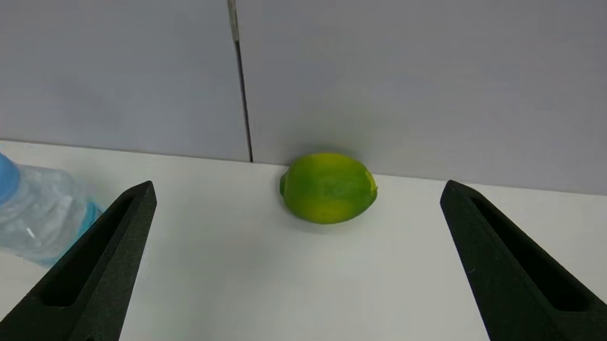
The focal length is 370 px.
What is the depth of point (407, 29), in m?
0.225
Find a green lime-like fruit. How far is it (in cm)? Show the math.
Pixel: (327, 182)
Opposite edges: (280, 188), (376, 188)
Size in the image = 376 - 280 = 96 px
Actual size ≈ 8.6 cm
Distance = focal length × actual size / size in the image = 370 × 8.6 / 96 = 33.1 cm
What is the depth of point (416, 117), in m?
0.300
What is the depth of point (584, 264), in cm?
34.7
